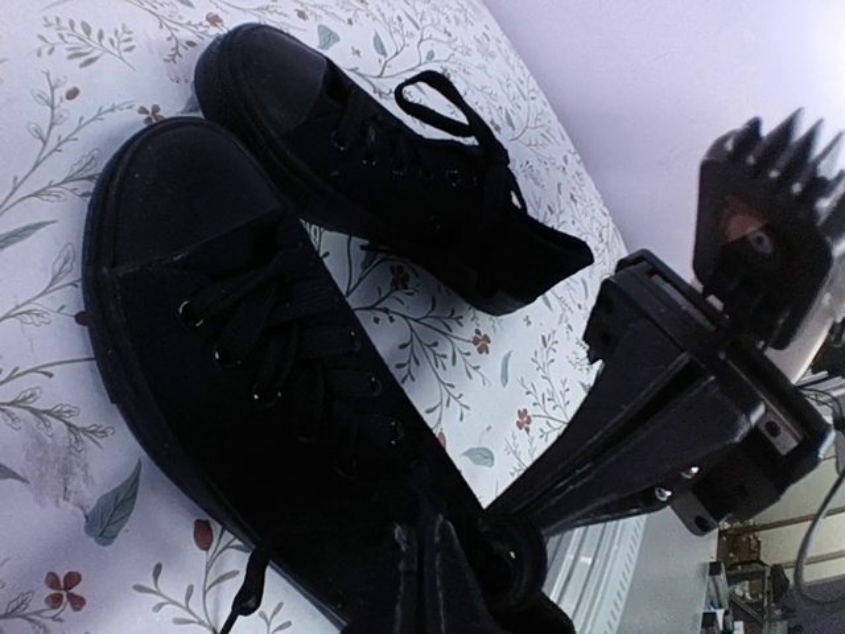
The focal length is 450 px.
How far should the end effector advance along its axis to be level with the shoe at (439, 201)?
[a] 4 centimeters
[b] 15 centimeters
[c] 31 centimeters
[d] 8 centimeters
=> [b] 15 centimeters
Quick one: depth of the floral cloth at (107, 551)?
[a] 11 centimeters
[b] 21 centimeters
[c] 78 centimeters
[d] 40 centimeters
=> [a] 11 centimeters
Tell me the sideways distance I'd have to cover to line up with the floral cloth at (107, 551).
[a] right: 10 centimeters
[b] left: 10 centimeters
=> [b] left: 10 centimeters
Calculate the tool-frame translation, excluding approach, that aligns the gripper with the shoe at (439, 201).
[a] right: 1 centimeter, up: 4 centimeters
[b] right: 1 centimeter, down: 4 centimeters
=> [a] right: 1 centimeter, up: 4 centimeters
